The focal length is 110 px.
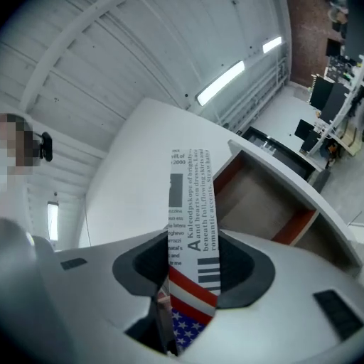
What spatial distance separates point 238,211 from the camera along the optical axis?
36.4 cm

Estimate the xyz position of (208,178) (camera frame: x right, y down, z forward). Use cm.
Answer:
(2.5, -0.4, 9.9)

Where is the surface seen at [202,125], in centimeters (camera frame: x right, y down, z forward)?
(11.2, -32.7, 56.5)

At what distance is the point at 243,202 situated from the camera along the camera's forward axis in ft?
1.186

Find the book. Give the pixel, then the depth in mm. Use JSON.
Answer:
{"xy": [190, 213], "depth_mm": 94}

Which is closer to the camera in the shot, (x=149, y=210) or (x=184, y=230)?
(x=184, y=230)

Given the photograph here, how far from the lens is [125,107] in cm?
127.0

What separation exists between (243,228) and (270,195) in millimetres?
157

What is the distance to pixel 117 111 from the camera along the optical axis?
49.46 inches

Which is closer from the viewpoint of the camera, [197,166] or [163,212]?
[197,166]

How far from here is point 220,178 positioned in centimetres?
33.2

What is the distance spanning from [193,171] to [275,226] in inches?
15.49

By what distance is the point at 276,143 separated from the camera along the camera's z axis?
2.302 meters

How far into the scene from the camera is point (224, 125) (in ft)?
7.625

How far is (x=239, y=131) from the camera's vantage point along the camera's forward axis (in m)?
2.856

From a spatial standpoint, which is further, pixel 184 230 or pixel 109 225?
pixel 109 225

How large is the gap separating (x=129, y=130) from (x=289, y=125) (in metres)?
4.091

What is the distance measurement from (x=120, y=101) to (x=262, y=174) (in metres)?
1.798
